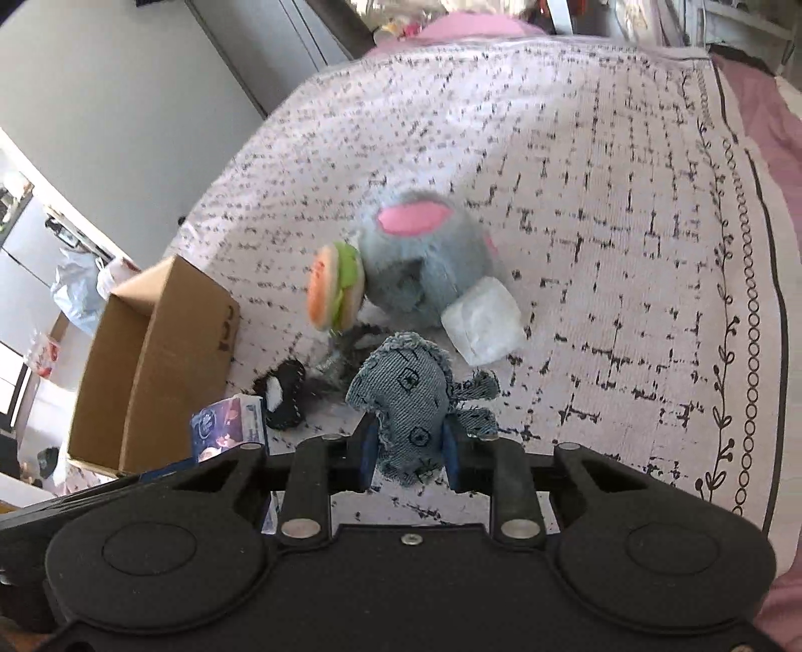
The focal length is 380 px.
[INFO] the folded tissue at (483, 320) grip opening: 4 centimeters
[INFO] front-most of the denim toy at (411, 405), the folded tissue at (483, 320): the denim toy
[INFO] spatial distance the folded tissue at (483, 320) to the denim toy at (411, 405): 9 centimeters
